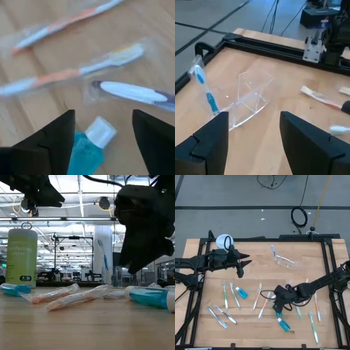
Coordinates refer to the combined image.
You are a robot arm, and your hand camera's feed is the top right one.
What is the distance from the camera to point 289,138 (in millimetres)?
94

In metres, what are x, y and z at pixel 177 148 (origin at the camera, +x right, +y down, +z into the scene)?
(-0.029, 0.021, 0.061)

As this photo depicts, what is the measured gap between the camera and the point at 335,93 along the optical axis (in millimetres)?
550

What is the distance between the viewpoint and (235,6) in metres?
3.594

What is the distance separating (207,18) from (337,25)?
2.904m

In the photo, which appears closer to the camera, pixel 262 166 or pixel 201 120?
pixel 262 166

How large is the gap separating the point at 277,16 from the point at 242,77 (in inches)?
117.69

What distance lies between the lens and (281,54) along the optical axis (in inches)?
25.69

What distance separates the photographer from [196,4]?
139.17 inches

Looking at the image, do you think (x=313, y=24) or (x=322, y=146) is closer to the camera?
(x=322, y=146)

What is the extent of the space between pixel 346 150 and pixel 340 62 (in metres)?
0.612

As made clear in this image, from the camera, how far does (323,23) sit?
9.890 ft

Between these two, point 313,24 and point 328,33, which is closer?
point 328,33

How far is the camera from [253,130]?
1.377ft

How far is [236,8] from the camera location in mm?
3488

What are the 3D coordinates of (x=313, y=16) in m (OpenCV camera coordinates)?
(0.739, -1.050, 2.923)

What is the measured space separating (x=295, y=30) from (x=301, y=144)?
3.000 metres
